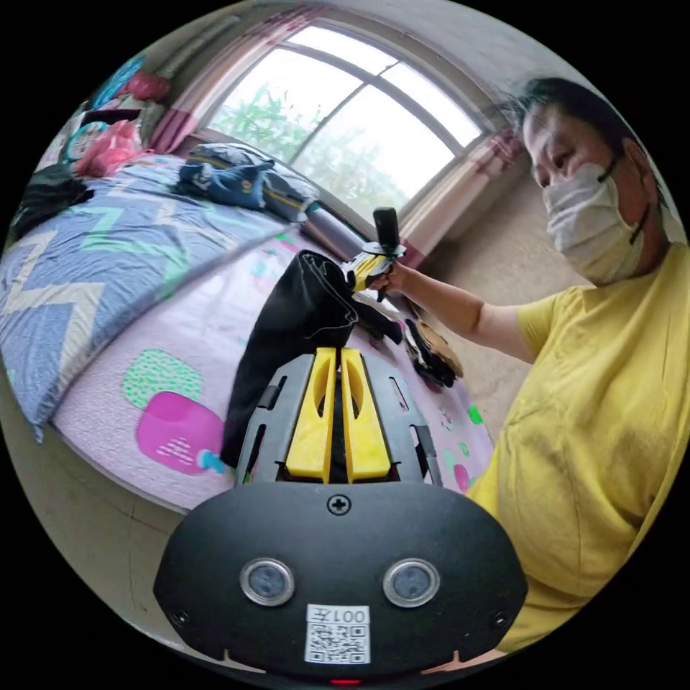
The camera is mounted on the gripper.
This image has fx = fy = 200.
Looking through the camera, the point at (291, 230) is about 1246mm away.
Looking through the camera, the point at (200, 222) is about 521mm away.
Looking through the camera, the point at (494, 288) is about 1292mm away.
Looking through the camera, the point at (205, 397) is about 303mm away.
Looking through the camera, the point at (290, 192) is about 1010mm away.
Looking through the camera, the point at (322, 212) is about 1288mm away.
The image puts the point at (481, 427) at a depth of 1011mm.
